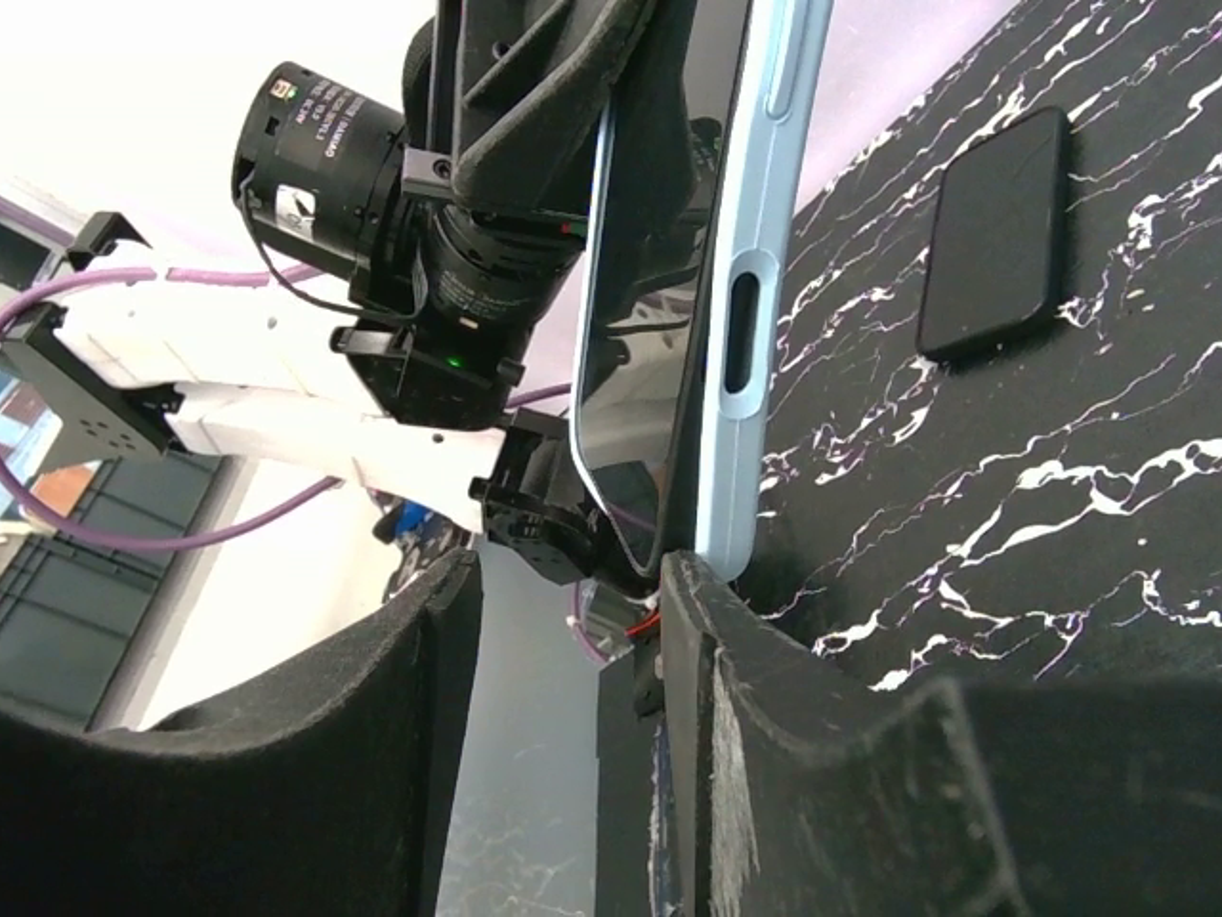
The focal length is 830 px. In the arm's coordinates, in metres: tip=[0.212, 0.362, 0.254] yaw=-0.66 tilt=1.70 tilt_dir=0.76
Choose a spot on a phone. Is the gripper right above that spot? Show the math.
Phone: pixel (993, 276)
Where the gripper would land: (1196, 913)
Error right in the image ≈ 0.069 m (measured in the arm's xy plane; from this camera angle, the point appears left of the landing spot)
Error up in the image ≈ 0.286 m
Image right, in the arm's axes = (cos(yaw), sin(yaw)) = (cos(-0.66), sin(-0.66)) = (0.790, -0.613)
Image up, in the arm's axes = (-sin(yaw), cos(yaw)) = (0.613, 0.790)
Move = error right * image right + error up * image up = 0.069 * (0.790, -0.613) + 0.286 * (0.613, 0.790) = (0.230, 0.184) m
Goal = tip + move = (0.212, 0.362) + (0.230, 0.184) = (0.442, 0.546) m
Distance to move = sqrt(0.230^2 + 0.184^2) = 0.295 m
Lined up (within 0.02 m)? 0.295 >= 0.02, so no
